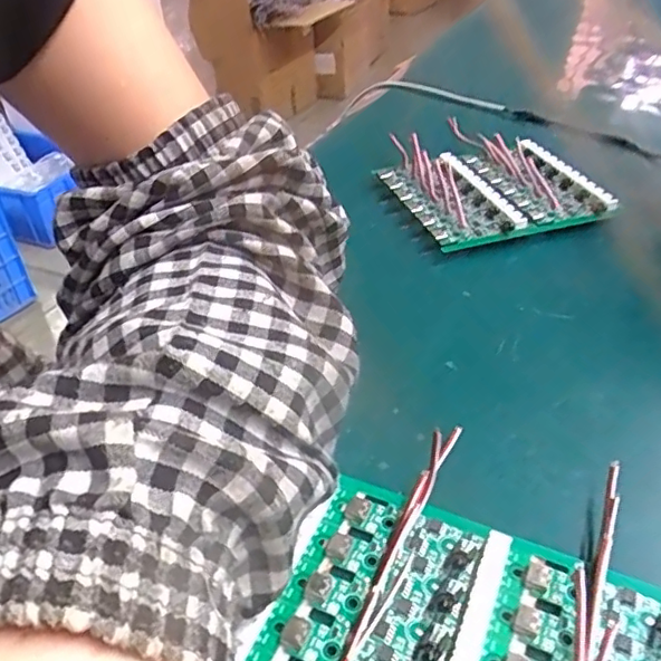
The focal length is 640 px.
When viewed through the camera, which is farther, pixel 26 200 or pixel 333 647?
pixel 26 200

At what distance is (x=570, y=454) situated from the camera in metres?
0.250

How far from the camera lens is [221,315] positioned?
7.94 inches

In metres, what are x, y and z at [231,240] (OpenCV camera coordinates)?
(-0.037, -0.033, 0.236)

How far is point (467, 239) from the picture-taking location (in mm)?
360

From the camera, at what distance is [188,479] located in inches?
6.10

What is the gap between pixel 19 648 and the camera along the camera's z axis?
0.116 m

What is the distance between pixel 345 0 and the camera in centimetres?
245.9

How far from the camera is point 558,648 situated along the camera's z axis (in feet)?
0.622

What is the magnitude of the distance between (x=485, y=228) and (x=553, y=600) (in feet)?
0.731

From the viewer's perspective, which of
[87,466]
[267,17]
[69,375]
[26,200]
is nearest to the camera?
[87,466]

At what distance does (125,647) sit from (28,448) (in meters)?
0.054

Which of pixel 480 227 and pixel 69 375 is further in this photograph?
pixel 480 227

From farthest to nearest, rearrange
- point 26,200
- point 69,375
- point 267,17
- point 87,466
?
point 267,17 > point 26,200 > point 69,375 > point 87,466

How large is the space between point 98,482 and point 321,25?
2.595 m

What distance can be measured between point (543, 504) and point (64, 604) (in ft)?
0.561

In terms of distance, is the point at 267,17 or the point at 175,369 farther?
the point at 267,17

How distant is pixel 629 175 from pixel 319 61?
2206mm

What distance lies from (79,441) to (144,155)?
137mm

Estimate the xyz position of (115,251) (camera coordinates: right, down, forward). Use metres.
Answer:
(-0.082, -0.030, 0.241)

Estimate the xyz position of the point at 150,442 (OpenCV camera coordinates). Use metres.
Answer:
(-0.042, 0.026, 0.149)

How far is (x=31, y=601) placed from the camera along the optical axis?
0.119 m

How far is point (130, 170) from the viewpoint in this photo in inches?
9.71
